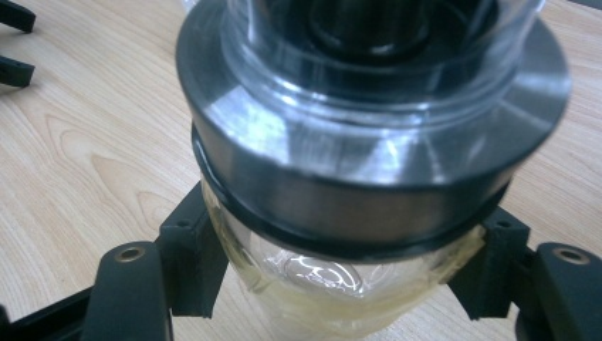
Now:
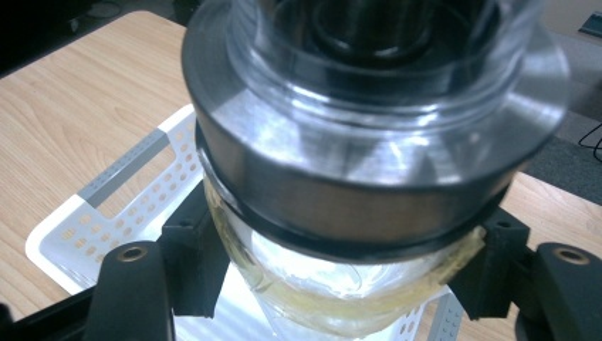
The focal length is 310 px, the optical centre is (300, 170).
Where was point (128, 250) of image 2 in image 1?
on the gripper
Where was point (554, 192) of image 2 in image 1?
out of view
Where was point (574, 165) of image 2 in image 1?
out of view
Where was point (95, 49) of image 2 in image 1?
out of view
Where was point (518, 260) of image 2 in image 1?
on the gripper
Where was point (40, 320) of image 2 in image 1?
on the gripper
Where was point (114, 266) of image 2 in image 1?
on the gripper
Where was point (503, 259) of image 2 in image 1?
on the gripper
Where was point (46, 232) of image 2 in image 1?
out of view
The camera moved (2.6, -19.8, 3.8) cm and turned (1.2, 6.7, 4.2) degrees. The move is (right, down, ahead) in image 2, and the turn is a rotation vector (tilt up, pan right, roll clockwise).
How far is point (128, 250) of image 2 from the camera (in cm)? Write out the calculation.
In image 1: it moves with the camera, so can't triangulate
Estimated depth ≈ 6.6 cm
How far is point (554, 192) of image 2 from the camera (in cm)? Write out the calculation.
In image 1: out of view, so can't triangulate
Estimated depth ≈ 33.3 cm
